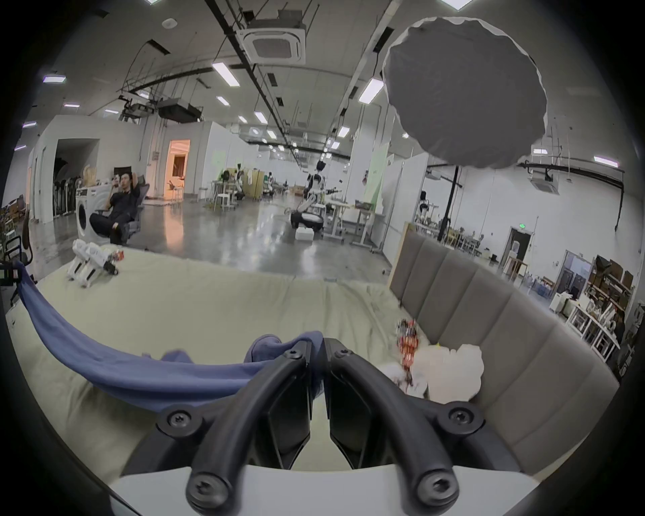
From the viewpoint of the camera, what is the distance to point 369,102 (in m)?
3.558

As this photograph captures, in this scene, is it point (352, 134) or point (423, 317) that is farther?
point (352, 134)

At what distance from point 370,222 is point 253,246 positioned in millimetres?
2477

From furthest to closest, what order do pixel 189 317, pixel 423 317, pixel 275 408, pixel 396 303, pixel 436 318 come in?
pixel 396 303 → pixel 423 317 → pixel 436 318 → pixel 189 317 → pixel 275 408

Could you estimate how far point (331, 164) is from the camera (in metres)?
6.489

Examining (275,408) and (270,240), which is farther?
(270,240)

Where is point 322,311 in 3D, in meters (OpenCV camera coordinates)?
(-0.002, 0.206, 0.728)

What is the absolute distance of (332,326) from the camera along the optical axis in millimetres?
652

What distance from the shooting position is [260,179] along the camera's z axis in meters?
6.203

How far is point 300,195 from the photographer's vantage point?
6759mm

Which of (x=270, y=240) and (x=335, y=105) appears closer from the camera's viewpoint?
(x=270, y=240)

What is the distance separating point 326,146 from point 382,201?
14.158 ft

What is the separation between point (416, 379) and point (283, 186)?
6.821m

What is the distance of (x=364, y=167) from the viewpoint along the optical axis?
17.187 feet

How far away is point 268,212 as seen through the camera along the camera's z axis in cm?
524.7

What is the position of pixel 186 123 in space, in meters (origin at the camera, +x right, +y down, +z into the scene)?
(-4.807, -4.764, 4.475)

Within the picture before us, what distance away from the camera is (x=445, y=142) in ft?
2.382

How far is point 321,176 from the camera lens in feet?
12.141

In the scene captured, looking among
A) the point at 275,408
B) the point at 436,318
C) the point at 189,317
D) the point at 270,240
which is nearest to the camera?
the point at 275,408

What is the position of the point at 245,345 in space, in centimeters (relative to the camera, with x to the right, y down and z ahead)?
(-22.7, 25.3, 49.1)

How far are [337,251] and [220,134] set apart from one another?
237.58 inches

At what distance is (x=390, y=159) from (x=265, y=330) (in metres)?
4.175

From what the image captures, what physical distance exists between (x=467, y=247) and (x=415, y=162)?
673.4 cm
